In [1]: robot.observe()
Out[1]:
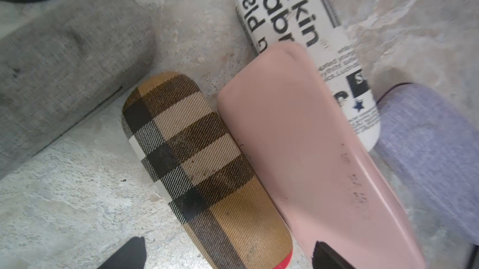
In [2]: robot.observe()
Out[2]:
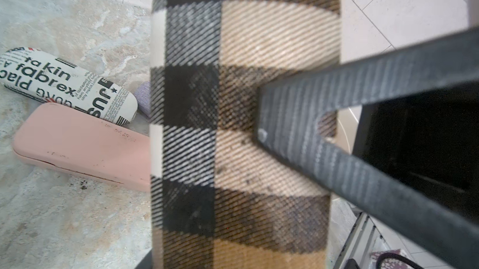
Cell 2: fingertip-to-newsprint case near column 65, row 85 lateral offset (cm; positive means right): -21.9
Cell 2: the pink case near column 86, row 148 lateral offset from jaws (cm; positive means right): -17.8
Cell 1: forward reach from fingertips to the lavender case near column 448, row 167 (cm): 6.8
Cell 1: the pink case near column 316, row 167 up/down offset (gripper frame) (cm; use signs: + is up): 1.4
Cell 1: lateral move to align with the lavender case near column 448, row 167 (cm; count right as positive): 17.9
